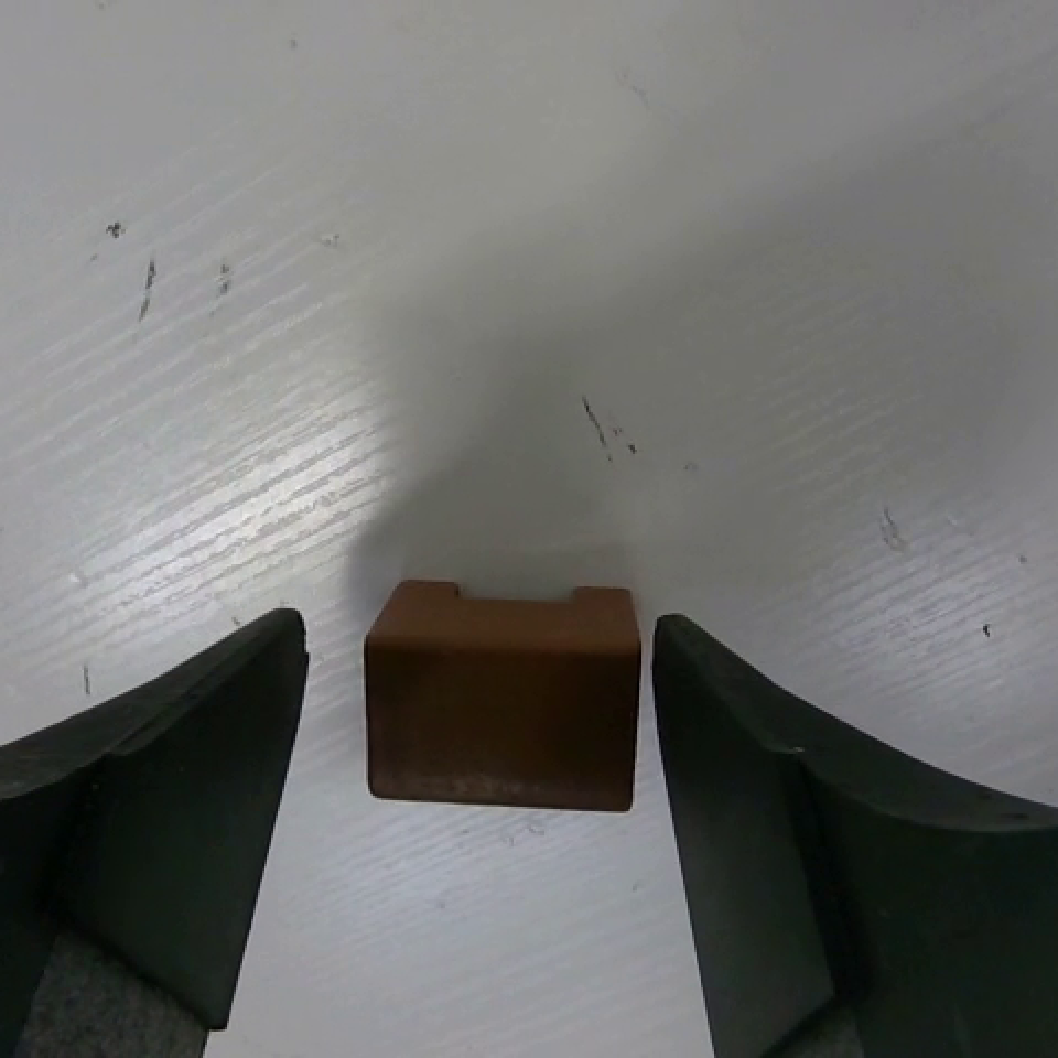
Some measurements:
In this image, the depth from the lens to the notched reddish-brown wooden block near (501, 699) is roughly 13.7 centimeters.
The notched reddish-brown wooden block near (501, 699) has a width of 4.3 centimeters.
